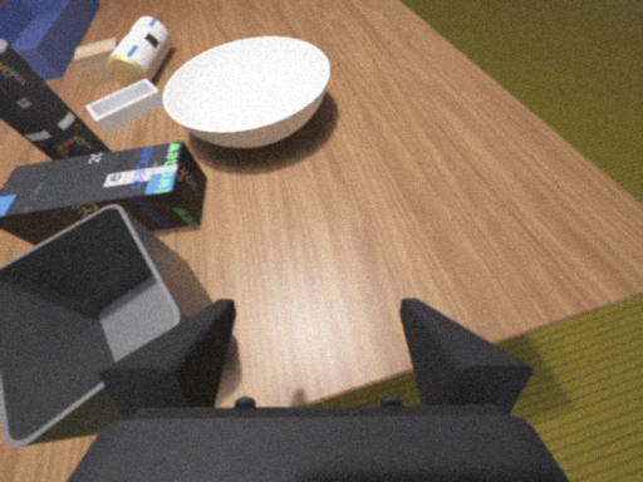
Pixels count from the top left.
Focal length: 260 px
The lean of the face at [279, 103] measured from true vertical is 86 degrees.
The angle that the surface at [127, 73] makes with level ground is 90 degrees.
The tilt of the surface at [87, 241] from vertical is 0 degrees.
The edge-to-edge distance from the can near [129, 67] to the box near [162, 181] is 21.4 cm.
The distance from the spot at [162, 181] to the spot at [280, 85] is 23.2 cm.
